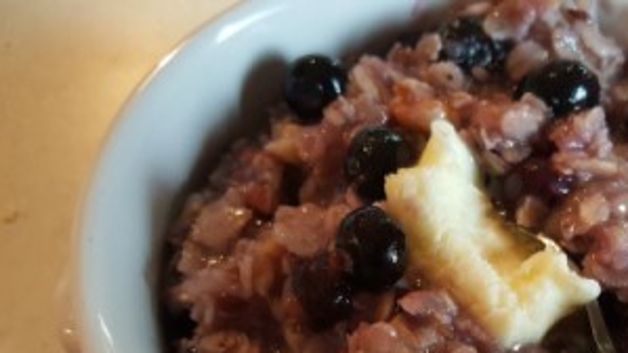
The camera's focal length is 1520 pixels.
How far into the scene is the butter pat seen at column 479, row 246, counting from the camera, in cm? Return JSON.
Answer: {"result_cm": 22.6}
